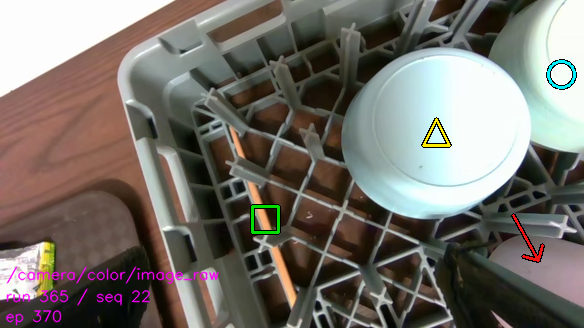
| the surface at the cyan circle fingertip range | 19.8 cm |
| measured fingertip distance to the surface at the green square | 16.3 cm |
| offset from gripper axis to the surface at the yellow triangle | 8.7 cm to the right / 1.5 cm up |
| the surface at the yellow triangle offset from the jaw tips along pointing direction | 9.5 cm |
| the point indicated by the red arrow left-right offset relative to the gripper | 15.7 cm to the right |
